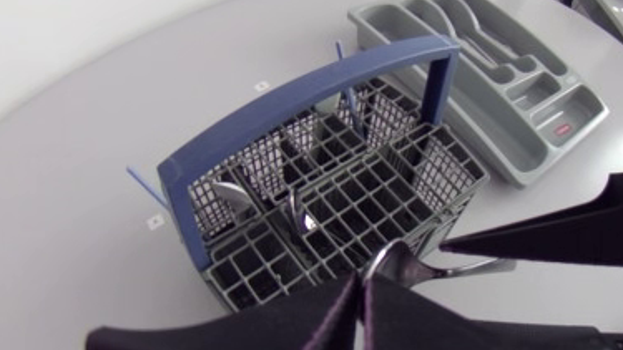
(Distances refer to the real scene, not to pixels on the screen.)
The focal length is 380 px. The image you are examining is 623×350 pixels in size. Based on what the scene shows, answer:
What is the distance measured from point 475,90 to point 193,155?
424 millimetres

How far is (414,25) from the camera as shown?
52.6 cm

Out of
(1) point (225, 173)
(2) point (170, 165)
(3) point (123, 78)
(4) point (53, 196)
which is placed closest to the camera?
(2) point (170, 165)

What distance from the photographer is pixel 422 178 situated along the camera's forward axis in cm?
27.9

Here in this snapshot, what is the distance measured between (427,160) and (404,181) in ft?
0.098

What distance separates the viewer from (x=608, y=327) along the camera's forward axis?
299mm

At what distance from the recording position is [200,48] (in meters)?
0.567

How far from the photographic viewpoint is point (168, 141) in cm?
45.5

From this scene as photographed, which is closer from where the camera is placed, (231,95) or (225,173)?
(225,173)

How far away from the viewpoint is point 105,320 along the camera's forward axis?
0.324m

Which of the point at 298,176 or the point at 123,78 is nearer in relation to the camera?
the point at 298,176

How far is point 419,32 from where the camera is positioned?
1.716 ft

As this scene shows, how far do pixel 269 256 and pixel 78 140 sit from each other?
0.389m

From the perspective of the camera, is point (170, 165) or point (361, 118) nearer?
point (170, 165)

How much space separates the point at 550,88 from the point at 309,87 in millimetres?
478

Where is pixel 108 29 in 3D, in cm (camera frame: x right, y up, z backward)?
(-36.6, 25.2, -56.0)

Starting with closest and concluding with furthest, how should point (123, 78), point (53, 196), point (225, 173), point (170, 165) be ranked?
point (170, 165)
point (225, 173)
point (53, 196)
point (123, 78)

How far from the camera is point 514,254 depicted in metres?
0.113

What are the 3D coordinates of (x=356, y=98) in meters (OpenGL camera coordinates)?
(0.038, 0.066, -0.321)

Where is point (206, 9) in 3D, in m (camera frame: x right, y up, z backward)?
(-0.206, 0.308, -0.642)

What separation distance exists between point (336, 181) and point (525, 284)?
242mm

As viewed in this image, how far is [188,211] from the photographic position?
7.36 inches

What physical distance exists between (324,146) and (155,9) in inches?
19.96
